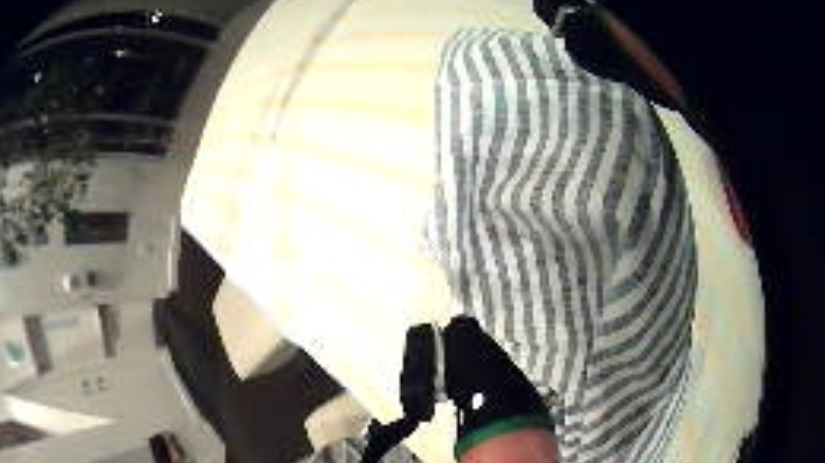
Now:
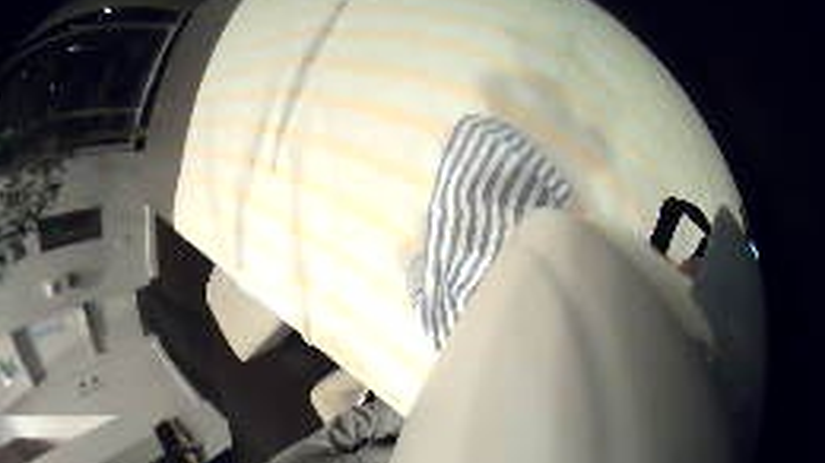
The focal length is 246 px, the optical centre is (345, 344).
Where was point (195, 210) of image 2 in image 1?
[198, 199]
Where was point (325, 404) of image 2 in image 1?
[321, 434]
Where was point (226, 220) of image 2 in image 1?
[223, 203]
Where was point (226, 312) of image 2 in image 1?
[230, 325]
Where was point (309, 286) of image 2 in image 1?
[294, 263]
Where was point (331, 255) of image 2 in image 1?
[322, 219]
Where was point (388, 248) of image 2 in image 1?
[392, 199]
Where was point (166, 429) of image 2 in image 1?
[160, 443]
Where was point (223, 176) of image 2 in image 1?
[227, 159]
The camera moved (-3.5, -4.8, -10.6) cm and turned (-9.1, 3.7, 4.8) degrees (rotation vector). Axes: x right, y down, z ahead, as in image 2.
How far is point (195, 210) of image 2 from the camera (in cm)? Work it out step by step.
Match in image 1: (198, 199)
Lens distortion: too large to triangulate
Depth ≈ 49.4 cm
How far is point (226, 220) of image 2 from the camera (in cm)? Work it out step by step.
Match in image 1: (223, 203)
Lens distortion: too large to triangulate
Depth ≈ 43.5 cm
